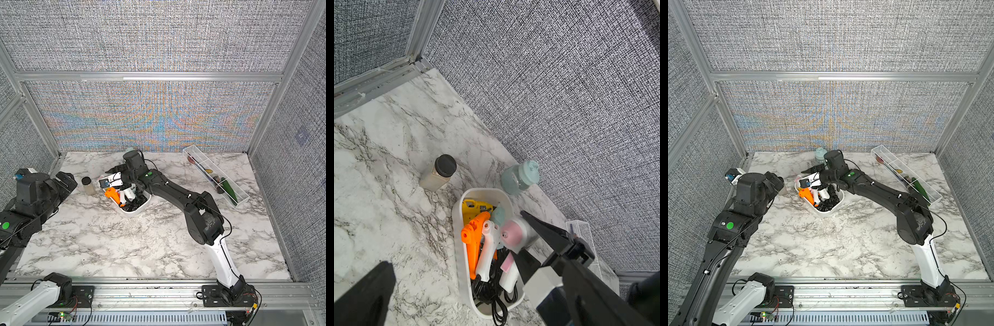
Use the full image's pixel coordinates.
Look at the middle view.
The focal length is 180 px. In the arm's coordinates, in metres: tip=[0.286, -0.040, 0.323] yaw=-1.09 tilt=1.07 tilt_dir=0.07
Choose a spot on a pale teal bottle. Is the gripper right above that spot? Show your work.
Pale teal bottle: at (518, 178)
Spot straight below the gripper: (371, 266)
Error right in the image ≈ 0.322 m
Error up in the image ≈ 0.210 m
Image right, in the arm's axes = (cos(yaw), sin(yaw)) = (cos(-1.09), sin(-1.09)) = (0.462, -0.887)
Image up, in the arm's axes = (-sin(yaw), cos(yaw)) = (0.887, 0.462)
Move = error right × image right + error up × image up = 0.322 × (0.462, -0.887) + 0.210 × (0.887, 0.462) = (0.335, -0.189) m
New position = tip + move = (0.286, -0.040) + (0.335, -0.189) = (0.621, -0.229) m
Length of the move = √(0.335² + (-0.189)²) = 0.385 m
Lined up (within 0.02 m)? 0.385 ≥ 0.02, so no
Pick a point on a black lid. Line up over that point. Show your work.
Black lid: at (445, 165)
Spot straight below the gripper: (371, 266)
Error right in the image ≈ 0.078 m
Error up in the image ≈ 0.168 m
Image right, in the arm's axes = (cos(yaw), sin(yaw)) = (cos(-1.09), sin(-1.09)) = (0.462, -0.887)
Image up, in the arm's axes = (-sin(yaw), cos(yaw)) = (0.887, 0.462)
Move = error right × image right + error up × image up = 0.078 × (0.462, -0.887) + 0.168 × (0.887, 0.462) = (0.185, 0.008) m
New position = tip + move = (0.286, -0.040) + (0.185, 0.008) = (0.471, -0.032) m
Length of the move = √(0.185² + 0.008²) = 0.185 m
Lined up already (within 0.02 m)? 0.185 ≥ 0.02, so no
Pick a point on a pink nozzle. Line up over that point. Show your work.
Pink nozzle: at (512, 234)
Spot straight below the gripper: (371, 266)
Error right in the image ≈ 0.136 m
Error up in the image ≈ 0.037 m
Image right, in the arm's axes = (cos(yaw), sin(yaw)) = (cos(-1.09), sin(-1.09)) = (0.462, -0.887)
Image up, in the arm's axes = (-sin(yaw), cos(yaw)) = (0.887, 0.462)
Move = error right × image right + error up × image up = 0.136 × (0.462, -0.887) + 0.037 × (0.887, 0.462) = (0.096, -0.104) m
New position = tip + move = (0.286, -0.040) + (0.096, -0.104) = (0.382, -0.144) m
Length of the move = √(0.096² + (-0.104)²) = 0.142 m
Lined up already (within 0.02 m)? 0.142 ≥ 0.02, so no
